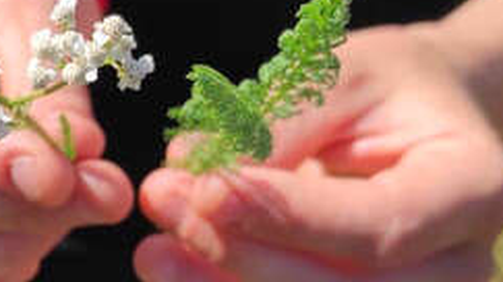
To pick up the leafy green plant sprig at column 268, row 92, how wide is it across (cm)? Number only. 2.1
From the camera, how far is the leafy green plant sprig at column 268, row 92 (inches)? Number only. 13.9
